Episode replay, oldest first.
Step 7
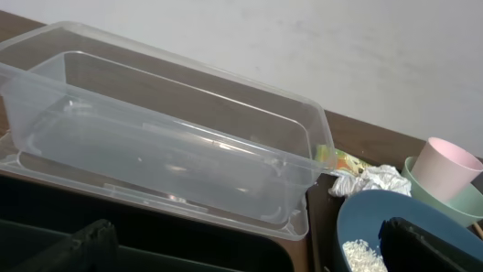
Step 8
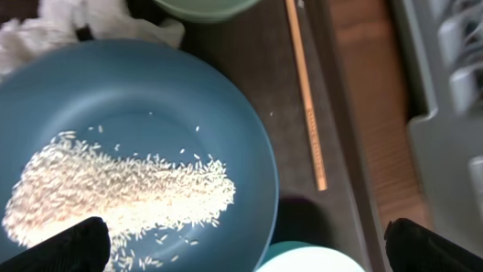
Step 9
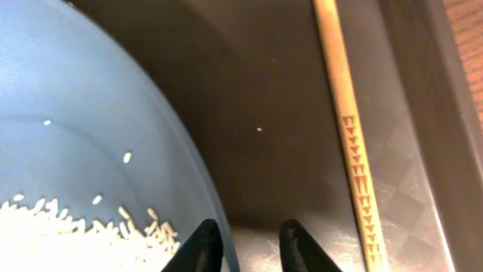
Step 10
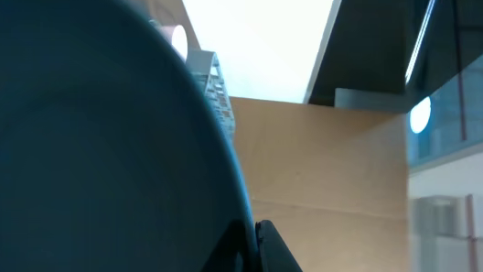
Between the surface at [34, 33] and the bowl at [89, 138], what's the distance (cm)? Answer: 4.7
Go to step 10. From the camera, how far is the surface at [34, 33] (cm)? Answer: 11.7
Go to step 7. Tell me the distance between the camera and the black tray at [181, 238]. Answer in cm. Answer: 25.3
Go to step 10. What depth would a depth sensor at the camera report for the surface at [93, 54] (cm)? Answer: 11.8
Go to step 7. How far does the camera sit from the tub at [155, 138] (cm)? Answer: 26.7
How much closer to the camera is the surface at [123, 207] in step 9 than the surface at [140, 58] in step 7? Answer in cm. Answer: 25.0
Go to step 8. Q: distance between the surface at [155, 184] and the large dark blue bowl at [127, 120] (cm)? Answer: 5.3
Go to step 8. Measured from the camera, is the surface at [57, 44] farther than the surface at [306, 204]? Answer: No
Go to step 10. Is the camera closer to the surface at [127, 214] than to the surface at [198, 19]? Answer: Yes
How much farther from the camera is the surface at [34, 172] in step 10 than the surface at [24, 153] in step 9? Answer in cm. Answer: 2.2
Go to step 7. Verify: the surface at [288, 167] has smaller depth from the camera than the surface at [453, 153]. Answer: Yes
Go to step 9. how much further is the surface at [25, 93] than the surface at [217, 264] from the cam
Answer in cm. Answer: 2.7
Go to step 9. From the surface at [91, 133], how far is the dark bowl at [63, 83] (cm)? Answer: 2.0
